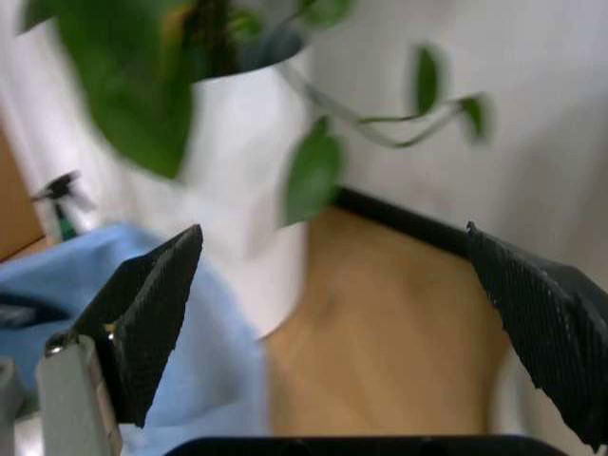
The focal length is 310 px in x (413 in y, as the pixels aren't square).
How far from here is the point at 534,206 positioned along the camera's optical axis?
665 millimetres

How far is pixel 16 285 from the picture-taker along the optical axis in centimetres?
28.5

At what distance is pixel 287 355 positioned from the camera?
0.619 m

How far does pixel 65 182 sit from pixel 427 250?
86.6 cm

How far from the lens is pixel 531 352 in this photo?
3.47 inches

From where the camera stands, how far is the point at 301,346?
63.1 cm

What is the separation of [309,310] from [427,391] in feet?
0.867

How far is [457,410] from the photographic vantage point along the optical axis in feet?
1.771

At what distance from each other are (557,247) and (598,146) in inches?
6.84

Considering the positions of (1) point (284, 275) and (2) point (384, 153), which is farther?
(2) point (384, 153)

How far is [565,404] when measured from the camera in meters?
0.079

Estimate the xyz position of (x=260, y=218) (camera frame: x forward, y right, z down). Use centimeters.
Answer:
(56.5, -7.4, -1.6)

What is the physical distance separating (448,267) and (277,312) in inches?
17.11

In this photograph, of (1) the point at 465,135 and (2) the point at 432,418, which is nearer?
(2) the point at 432,418

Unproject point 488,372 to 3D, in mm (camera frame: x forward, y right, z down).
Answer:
(583, 359, 204)

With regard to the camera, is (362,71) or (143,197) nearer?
(143,197)

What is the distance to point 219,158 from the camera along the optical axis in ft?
1.511
